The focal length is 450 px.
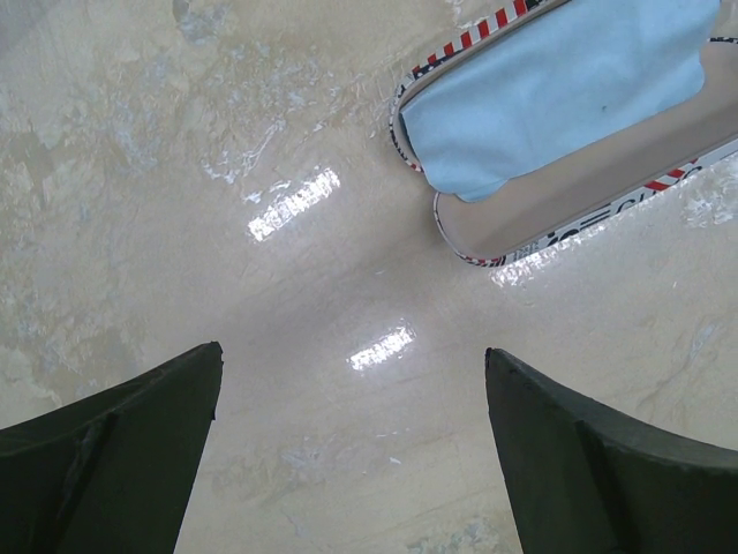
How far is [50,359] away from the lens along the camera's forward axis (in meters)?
0.298

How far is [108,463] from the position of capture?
8.4cm

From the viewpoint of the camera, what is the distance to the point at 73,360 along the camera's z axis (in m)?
0.296

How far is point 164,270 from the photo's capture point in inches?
10.83

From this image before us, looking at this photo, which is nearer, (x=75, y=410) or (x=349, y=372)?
(x=75, y=410)

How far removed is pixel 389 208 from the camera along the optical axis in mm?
253

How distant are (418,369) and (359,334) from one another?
0.042 m

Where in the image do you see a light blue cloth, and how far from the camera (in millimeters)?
[554, 94], 211 millimeters

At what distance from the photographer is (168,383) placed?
0.109 m

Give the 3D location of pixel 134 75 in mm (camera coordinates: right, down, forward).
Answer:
(-136, -115, 250)

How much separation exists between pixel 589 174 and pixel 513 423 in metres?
0.152

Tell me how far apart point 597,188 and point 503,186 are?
46 millimetres

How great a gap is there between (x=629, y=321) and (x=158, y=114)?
29.3cm

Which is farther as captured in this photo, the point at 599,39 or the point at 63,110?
the point at 63,110

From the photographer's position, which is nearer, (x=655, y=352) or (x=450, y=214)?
(x=450, y=214)

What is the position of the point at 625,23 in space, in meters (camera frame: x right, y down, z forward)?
(0.110, -0.113, 0.196)

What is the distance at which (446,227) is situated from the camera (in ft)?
0.740

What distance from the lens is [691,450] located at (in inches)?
2.70
